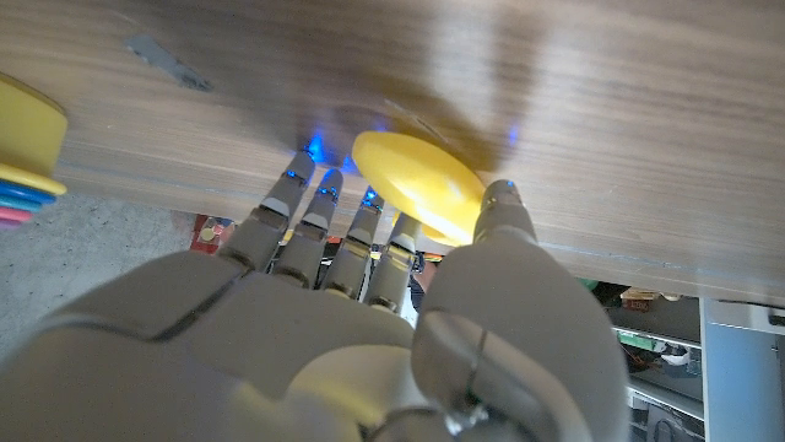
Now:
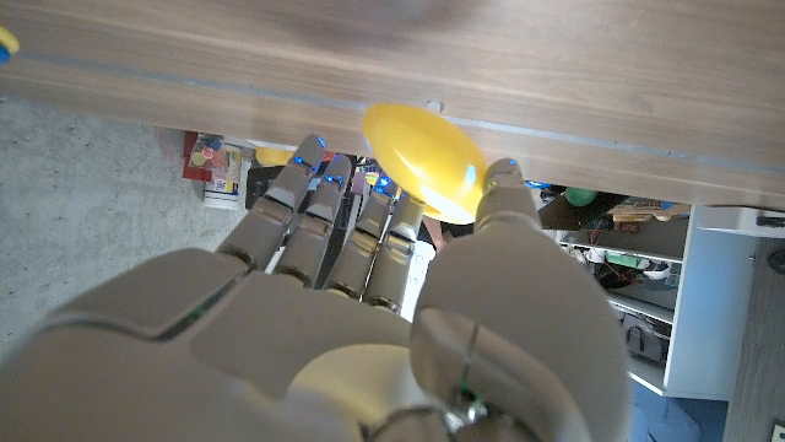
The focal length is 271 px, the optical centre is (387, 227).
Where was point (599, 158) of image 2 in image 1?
[596, 262]
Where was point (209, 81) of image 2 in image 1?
[228, 188]
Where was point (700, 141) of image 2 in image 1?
[693, 260]
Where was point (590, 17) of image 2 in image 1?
[570, 185]
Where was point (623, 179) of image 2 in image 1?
[623, 276]
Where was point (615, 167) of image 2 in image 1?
[613, 268]
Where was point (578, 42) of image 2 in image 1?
[562, 196]
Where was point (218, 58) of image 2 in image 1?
[239, 178]
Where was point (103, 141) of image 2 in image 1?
[120, 219]
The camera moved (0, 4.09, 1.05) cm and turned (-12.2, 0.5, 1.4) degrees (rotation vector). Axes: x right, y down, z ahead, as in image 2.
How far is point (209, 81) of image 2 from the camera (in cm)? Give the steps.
Same point in image 1: (228, 188)
Lens distortion: small, but non-square pixels can throw off triangulation
Depth ~ 29.5 cm
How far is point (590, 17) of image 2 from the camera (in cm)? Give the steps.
Same point in image 1: (570, 185)
Lens distortion: small, but non-square pixels can throw off triangulation
Depth ~ 13.8 cm
